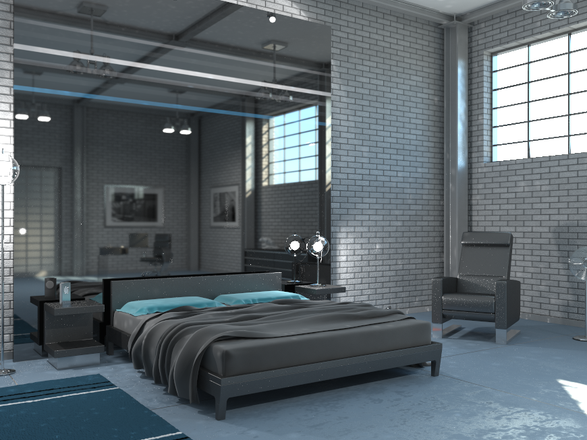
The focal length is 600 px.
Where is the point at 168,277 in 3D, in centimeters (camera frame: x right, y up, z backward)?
(-123, -56, -586)

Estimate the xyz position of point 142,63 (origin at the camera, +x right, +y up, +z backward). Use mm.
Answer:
(-1441, 1503, -5732)

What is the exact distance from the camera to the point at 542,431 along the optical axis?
3389 mm

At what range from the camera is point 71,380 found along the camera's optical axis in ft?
14.6

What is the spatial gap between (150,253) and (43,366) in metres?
1.40

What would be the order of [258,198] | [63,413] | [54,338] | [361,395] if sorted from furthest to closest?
[258,198] → [54,338] → [361,395] → [63,413]

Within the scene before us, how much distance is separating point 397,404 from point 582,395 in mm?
1322

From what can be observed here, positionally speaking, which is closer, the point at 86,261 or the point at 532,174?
the point at 86,261

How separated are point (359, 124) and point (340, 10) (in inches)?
54.7

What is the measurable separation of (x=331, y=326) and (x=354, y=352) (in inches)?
10.8

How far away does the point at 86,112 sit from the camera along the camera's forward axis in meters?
5.43

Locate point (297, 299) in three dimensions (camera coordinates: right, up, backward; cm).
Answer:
(4, -71, -533)

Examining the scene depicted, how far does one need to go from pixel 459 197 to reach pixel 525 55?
1.99 m

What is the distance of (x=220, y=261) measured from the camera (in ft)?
20.3

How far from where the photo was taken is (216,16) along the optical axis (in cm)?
618

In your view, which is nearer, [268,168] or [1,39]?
[1,39]

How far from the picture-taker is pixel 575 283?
6912 mm

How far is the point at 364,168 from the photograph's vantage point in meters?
7.48

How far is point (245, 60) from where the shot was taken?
637 cm

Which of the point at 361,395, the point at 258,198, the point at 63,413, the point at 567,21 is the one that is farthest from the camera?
the point at 567,21

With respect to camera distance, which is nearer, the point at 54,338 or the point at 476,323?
the point at 54,338

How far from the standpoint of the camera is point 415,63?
8.00 meters

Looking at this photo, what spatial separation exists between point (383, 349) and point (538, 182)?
4.05 m
